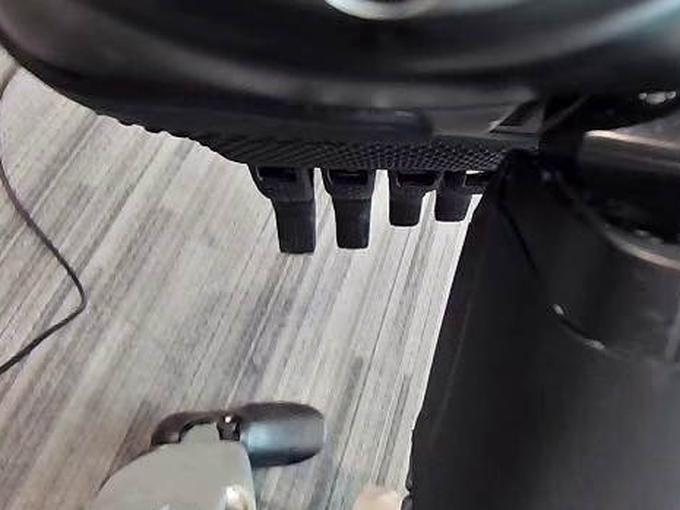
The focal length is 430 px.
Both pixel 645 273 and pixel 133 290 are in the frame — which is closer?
pixel 645 273

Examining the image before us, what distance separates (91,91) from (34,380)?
609mm

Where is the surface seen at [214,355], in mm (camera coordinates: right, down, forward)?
(-157, 128, 574)

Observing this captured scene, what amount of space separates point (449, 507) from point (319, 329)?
53.3 cm

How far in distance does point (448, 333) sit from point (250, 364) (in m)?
0.532

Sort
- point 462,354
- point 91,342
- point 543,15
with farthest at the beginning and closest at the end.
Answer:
point 91,342
point 462,354
point 543,15

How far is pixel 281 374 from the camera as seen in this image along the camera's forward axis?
57.6 centimetres

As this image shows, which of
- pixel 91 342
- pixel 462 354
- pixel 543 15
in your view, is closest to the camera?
pixel 543 15

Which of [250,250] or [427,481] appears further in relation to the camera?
[250,250]

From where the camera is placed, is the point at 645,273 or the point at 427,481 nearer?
the point at 645,273

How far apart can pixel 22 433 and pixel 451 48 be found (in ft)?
2.115

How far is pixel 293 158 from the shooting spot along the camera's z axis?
8.4cm

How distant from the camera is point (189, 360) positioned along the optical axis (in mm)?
570

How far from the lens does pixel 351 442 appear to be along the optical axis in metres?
0.562

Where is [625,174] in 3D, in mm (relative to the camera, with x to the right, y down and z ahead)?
(32, -9, 45)

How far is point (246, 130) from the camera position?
6.3cm

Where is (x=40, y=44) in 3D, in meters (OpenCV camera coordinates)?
(-0.029, -0.021, 0.045)

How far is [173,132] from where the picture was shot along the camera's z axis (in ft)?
0.221

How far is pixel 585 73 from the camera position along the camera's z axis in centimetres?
4.4

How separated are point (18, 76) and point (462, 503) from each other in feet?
2.574

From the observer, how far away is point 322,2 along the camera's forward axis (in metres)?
0.038

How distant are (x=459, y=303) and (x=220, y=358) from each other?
0.544 m

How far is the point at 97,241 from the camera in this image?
1.952ft
